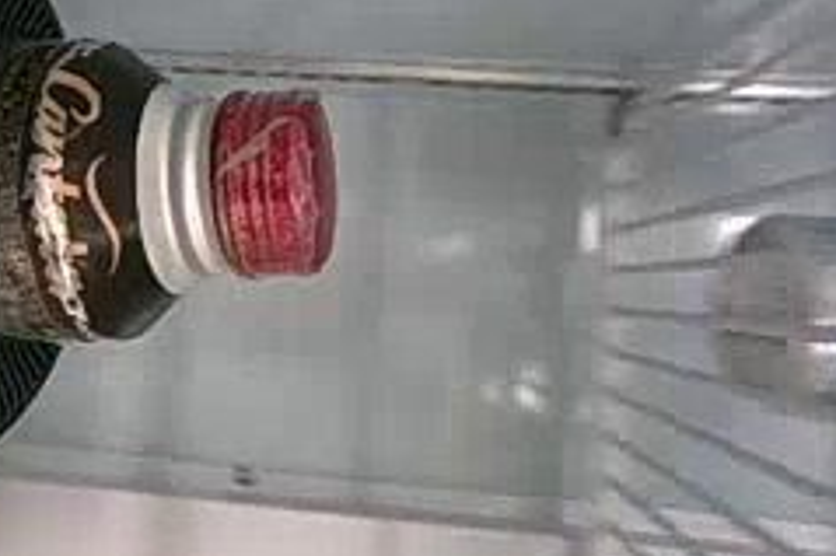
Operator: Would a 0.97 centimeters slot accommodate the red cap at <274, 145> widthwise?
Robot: No.
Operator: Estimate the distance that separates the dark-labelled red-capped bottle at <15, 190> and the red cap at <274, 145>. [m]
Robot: Around 0.044 meters.
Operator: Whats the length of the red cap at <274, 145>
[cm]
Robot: Around 3.1 centimeters.
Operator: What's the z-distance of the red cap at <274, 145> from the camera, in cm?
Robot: Around 12.5 centimeters.
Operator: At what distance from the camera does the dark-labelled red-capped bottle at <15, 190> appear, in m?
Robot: Around 0.126 meters.
